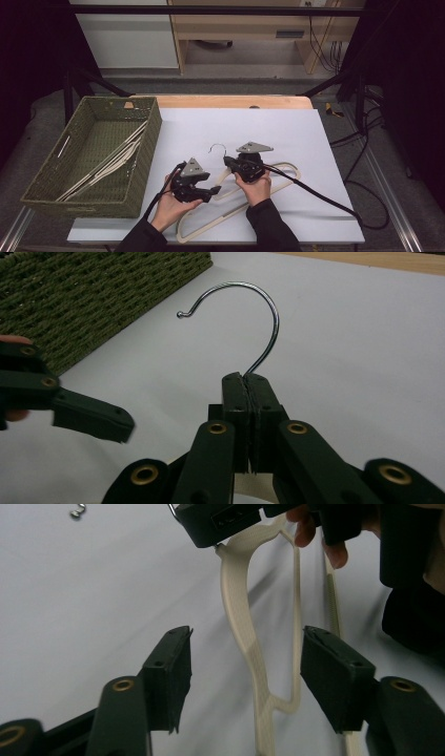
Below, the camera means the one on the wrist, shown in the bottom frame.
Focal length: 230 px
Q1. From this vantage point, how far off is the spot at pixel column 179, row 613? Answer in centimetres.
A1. 19.4 cm

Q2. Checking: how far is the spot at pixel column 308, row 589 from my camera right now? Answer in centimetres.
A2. 22.5 cm

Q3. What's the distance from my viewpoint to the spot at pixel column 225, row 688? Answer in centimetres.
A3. 16.3 cm

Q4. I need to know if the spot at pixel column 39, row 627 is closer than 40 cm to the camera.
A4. yes

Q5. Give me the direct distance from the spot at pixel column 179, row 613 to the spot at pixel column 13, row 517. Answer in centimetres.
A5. 21.1 cm

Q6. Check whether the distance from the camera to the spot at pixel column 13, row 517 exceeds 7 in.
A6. yes

